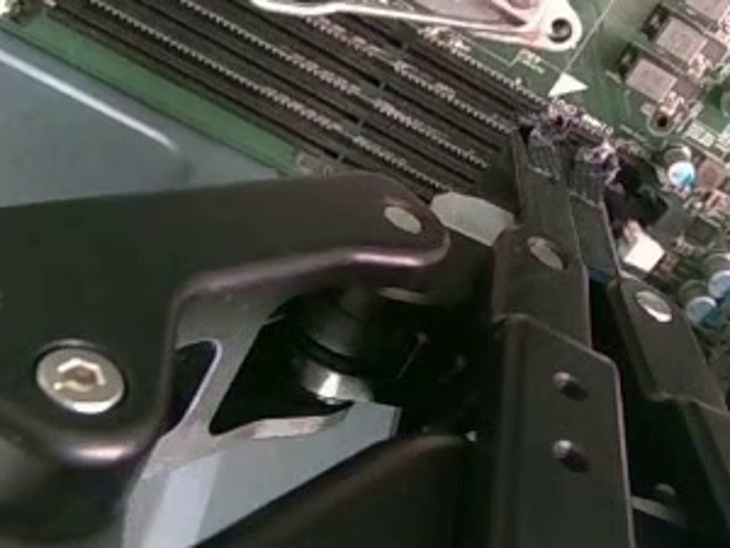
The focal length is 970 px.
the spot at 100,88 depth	22.1 cm
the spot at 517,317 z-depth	10.5 cm
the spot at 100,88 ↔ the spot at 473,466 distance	16.2 cm
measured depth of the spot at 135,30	21.3 cm
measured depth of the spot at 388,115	21.9 cm
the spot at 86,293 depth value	8.5 cm
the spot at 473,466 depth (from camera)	8.7 cm
